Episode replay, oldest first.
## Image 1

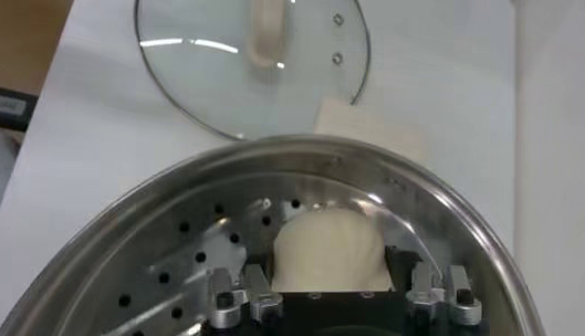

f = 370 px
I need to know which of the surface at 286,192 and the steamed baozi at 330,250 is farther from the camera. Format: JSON {"result": "surface at 286,192"}
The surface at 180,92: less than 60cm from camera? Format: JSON {"result": true}
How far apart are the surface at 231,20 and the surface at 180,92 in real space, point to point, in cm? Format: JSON {"result_cm": 11.2}
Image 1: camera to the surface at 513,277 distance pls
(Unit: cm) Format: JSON {"result_cm": 22.4}
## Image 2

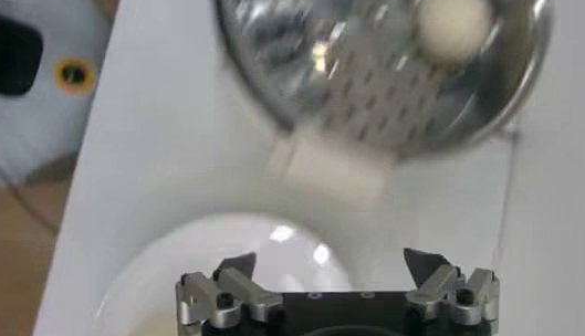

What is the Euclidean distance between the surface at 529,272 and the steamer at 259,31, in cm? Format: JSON {"result_cm": 52.8}
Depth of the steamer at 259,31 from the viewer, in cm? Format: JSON {"result_cm": 32.2}
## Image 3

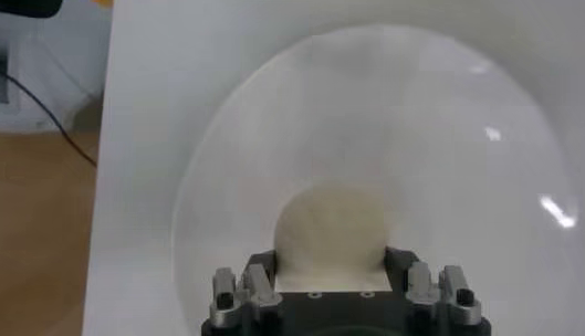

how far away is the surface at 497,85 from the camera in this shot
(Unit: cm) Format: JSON {"result_cm": 27.8}
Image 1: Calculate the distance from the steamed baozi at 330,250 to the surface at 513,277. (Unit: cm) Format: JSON {"result_cm": 12.2}
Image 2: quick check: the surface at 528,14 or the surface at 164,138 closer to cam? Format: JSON {"result": "surface at 528,14"}
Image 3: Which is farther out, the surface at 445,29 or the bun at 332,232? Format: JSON {"result": "surface at 445,29"}
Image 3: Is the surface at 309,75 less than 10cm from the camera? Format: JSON {"result": false}
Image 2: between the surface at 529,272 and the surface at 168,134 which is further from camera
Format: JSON {"result": "surface at 529,272"}
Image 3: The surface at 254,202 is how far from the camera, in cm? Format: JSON {"result_cm": 26.9}
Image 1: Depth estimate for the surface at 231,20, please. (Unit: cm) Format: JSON {"result_cm": 44.9}
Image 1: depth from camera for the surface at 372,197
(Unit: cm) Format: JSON {"result_cm": 26.4}
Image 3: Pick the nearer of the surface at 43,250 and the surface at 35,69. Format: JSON {"result": "surface at 35,69"}
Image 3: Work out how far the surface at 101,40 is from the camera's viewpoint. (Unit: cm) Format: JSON {"result_cm": 76.8}
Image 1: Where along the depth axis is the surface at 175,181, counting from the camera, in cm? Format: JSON {"result_cm": 24.4}
